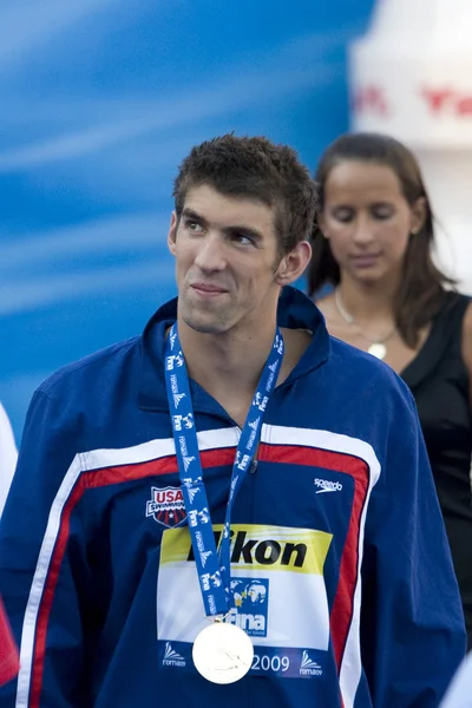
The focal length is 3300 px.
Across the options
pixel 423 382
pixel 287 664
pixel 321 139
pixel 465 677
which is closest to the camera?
pixel 465 677

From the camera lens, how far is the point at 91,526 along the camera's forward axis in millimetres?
6156

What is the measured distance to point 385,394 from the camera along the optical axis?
6.59m

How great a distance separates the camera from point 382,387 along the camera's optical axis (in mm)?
6602

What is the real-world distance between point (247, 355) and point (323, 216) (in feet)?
7.88

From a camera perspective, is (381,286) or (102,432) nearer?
(102,432)

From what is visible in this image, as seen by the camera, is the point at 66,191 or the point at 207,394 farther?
the point at 66,191

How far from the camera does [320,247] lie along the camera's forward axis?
885 cm

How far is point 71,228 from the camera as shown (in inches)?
361

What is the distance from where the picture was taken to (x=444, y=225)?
10.1 m

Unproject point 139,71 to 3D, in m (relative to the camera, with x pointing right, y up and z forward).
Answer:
(-0.27, 0.80, 9.34)

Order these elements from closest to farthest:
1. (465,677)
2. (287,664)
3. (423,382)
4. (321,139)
(465,677)
(287,664)
(423,382)
(321,139)

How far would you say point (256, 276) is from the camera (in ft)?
20.4

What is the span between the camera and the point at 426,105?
32.8 feet

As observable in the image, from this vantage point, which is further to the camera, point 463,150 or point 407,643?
point 463,150

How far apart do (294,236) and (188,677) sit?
938 millimetres

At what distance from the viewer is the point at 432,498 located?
681 cm

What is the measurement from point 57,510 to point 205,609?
399 millimetres

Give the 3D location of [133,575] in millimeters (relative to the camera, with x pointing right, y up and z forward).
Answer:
(-189, -409, 6102)

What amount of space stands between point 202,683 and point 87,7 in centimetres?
353

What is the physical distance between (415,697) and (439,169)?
367cm

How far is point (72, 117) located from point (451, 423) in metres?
1.78

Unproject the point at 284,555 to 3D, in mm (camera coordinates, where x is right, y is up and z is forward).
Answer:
(90, -369, 6055)
